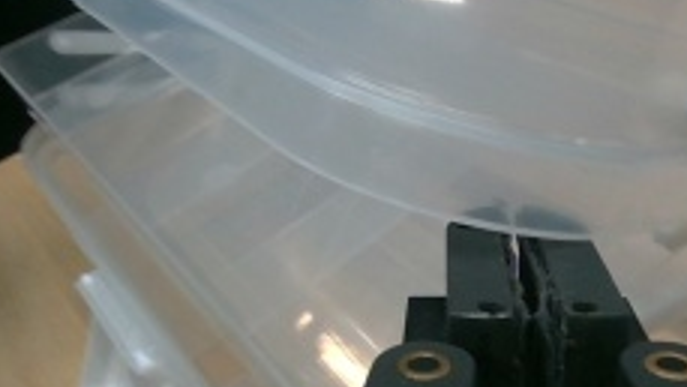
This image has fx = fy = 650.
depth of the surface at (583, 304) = 8 cm
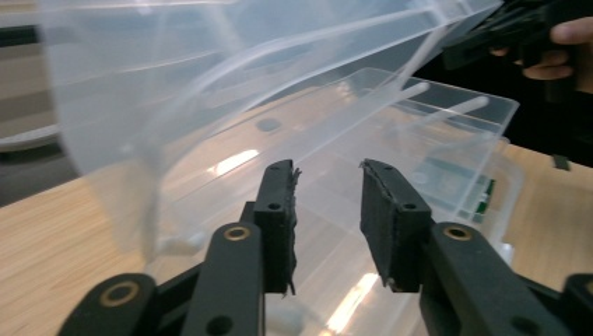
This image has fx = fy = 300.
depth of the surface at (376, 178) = 10 cm
